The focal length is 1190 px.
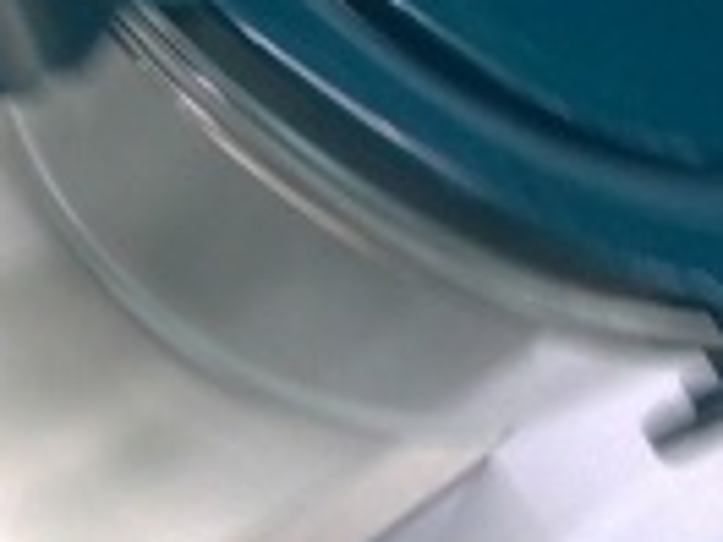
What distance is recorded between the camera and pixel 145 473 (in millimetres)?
378

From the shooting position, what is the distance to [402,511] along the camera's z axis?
423 mm

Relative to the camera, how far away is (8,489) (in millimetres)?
352

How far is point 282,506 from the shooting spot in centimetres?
39.7

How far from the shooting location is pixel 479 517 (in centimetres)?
45.5

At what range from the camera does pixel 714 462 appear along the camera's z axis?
54.2cm

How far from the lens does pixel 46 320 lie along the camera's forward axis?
389mm

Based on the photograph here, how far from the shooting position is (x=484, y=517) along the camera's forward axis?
0.457m
